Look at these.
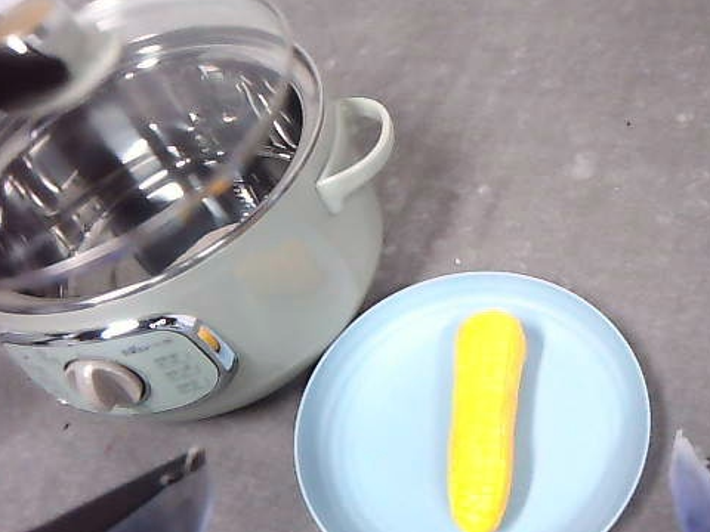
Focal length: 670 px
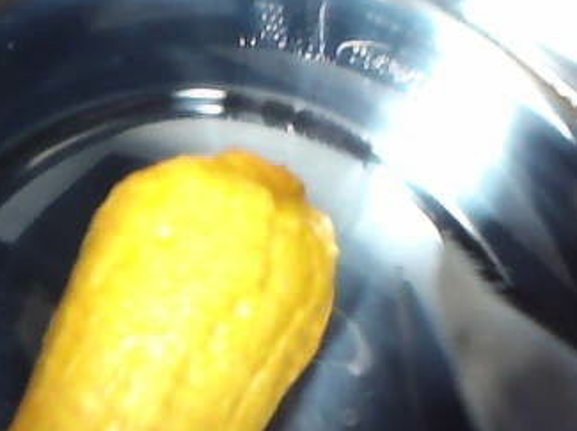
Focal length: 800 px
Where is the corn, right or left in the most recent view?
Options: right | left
left
